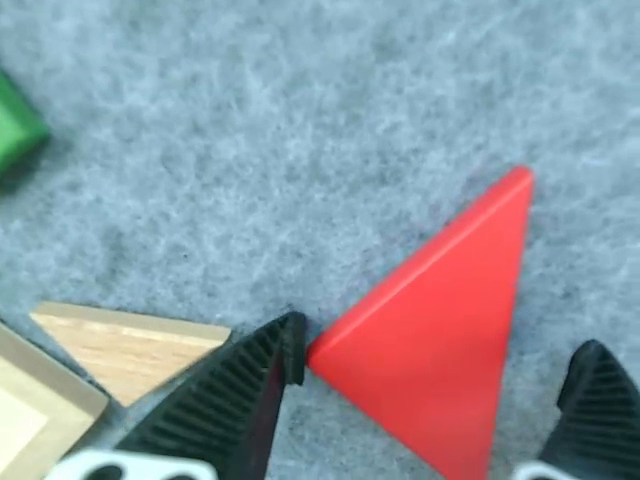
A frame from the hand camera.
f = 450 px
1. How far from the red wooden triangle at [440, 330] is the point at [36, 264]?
Roughly 4 inches
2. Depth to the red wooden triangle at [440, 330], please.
Roughly 4 inches
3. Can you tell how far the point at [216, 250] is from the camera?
Roughly 4 inches
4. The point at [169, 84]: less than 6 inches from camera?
Yes
